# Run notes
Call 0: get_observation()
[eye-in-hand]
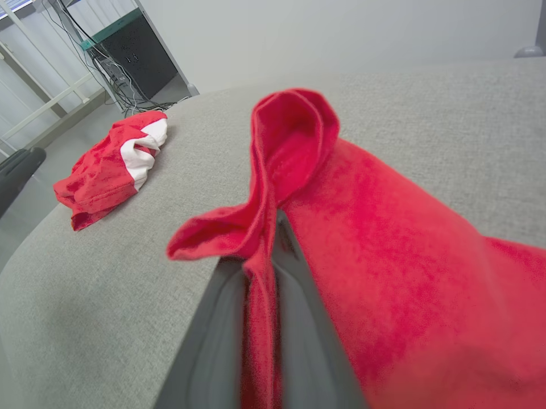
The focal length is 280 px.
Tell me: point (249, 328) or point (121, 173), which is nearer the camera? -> point (249, 328)
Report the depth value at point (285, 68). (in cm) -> approx. 73.4 cm
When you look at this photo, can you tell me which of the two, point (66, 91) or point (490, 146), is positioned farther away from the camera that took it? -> point (66, 91)
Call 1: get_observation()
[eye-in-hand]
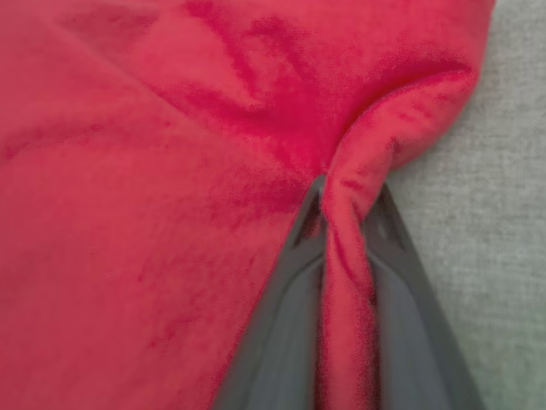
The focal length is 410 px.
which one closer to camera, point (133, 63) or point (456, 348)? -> point (456, 348)
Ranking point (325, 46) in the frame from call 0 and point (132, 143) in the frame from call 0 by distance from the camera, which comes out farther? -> point (325, 46) in the frame from call 0
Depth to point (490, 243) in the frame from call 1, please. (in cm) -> approx. 7.7 cm
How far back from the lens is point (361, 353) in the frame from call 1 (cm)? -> approx. 6.9 cm
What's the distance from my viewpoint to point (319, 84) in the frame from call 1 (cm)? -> approx. 9.3 cm
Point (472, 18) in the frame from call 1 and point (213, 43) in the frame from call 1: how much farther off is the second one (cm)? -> approx. 3.0 cm
